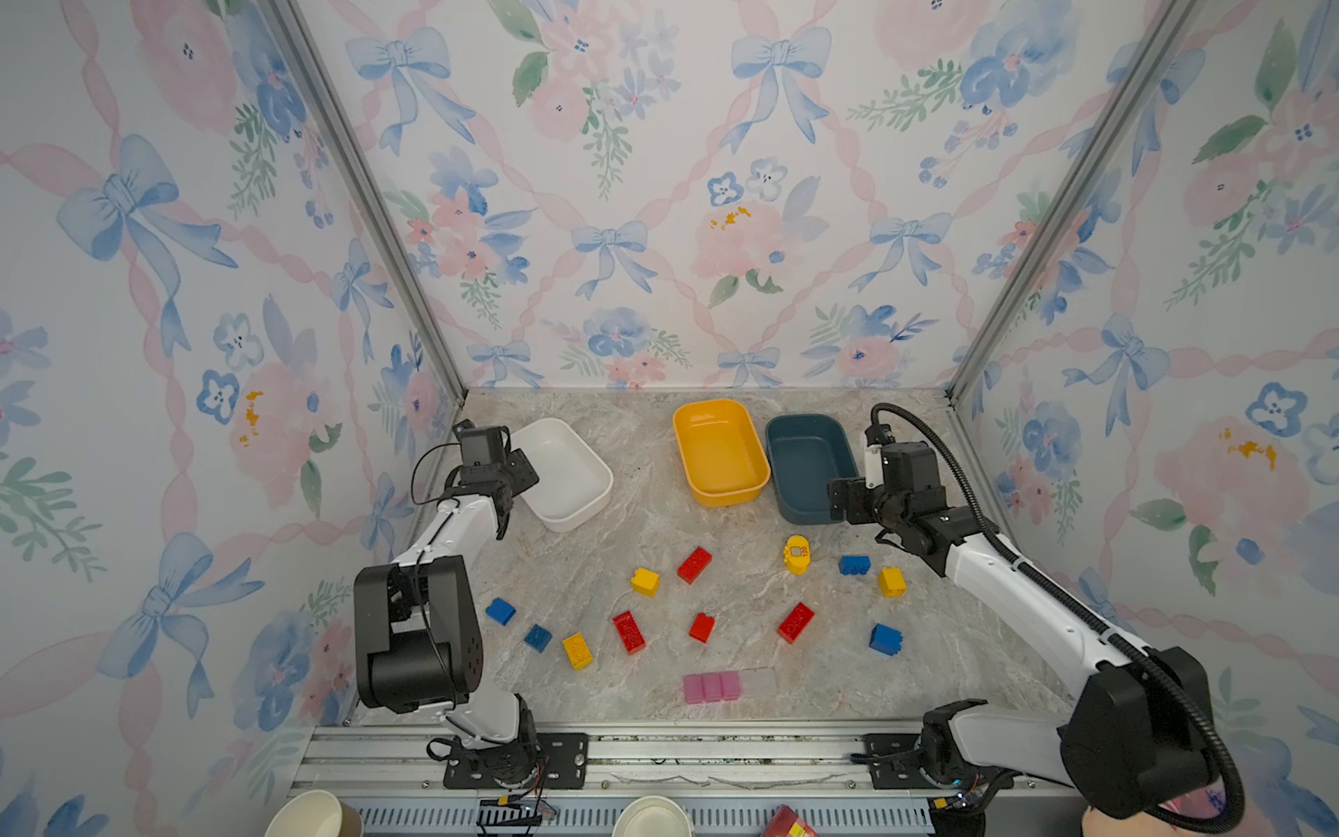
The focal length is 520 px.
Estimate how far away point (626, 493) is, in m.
1.051
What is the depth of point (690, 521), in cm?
101.2
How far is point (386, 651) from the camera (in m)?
0.458
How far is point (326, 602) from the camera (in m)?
0.805
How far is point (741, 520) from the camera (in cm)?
101.7
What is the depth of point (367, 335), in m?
0.919
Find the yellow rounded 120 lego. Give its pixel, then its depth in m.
(798, 547), 0.946 m
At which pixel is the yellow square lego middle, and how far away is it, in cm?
(644, 582), 90.9 cm
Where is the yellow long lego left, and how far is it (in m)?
(576, 644), 0.848 m
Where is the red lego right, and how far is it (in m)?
(800, 614), 0.880 m
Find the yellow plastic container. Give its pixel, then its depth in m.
(721, 453), 1.164 m
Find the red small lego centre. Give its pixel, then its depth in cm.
(703, 625), 88.1 cm
